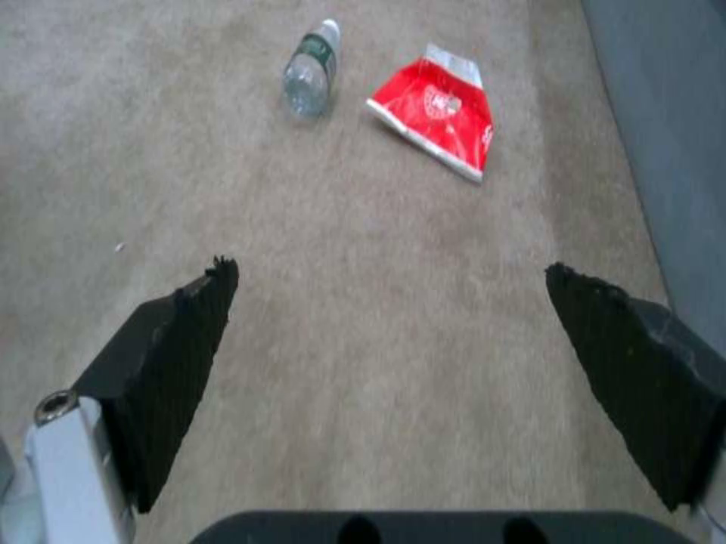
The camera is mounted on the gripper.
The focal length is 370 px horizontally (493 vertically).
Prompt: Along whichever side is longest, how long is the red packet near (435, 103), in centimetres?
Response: 14.1

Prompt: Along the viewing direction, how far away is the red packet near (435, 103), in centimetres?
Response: 46.6

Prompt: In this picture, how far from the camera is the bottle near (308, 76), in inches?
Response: 17.2

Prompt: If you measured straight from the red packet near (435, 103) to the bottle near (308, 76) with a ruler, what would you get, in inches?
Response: 6.3

